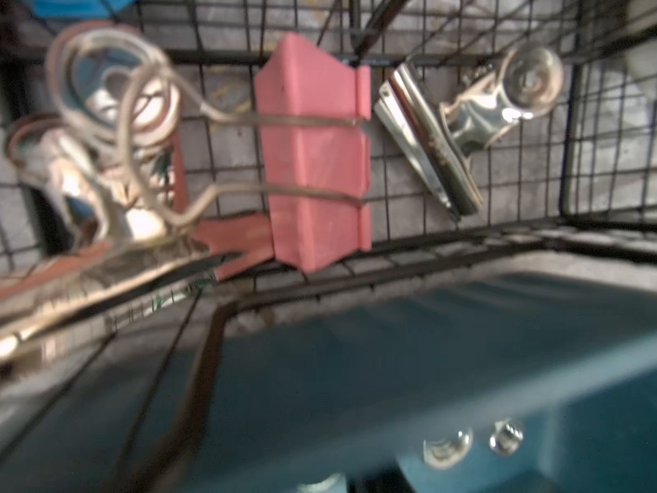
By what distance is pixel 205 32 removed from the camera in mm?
74

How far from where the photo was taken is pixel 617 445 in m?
0.115

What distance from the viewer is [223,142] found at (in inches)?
3.19

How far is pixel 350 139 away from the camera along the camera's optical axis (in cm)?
7.8

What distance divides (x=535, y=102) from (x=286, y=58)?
74 mm

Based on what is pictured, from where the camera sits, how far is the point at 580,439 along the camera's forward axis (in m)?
0.127

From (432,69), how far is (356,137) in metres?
0.041

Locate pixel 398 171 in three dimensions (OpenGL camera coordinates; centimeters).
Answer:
(2.4, 2.4, -9.9)

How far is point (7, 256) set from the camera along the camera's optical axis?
0.069 m

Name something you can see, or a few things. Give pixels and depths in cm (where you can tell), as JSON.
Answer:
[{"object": "shiny nut", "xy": [506, 438], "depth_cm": 13.2}, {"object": "pink binder clip", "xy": [314, 162]}]

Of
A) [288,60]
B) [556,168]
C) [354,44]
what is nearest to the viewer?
[288,60]

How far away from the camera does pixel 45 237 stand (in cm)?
7.0

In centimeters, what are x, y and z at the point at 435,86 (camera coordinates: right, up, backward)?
(3.6, 5.0, -9.7)

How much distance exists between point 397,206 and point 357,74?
42mm

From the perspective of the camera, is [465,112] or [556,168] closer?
[465,112]

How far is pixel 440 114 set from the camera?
91 millimetres

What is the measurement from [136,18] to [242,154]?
0.040 m

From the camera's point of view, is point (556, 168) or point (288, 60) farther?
point (556, 168)
